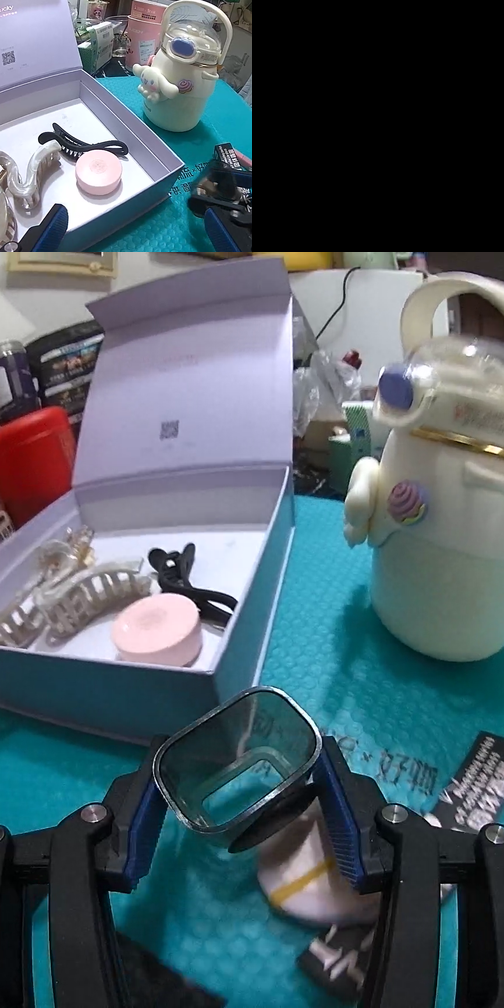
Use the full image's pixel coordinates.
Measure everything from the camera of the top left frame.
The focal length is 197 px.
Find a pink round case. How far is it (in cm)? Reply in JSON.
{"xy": [98, 173], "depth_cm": 19.8}
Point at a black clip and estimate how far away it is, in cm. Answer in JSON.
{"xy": [84, 144], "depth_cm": 22.7}
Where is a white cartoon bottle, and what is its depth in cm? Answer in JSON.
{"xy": [177, 80], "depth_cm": 22.5}
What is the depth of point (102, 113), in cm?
27.3
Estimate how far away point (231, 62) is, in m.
1.791
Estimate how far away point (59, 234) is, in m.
0.098
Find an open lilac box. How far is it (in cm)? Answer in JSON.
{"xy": [161, 182], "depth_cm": 16.9}
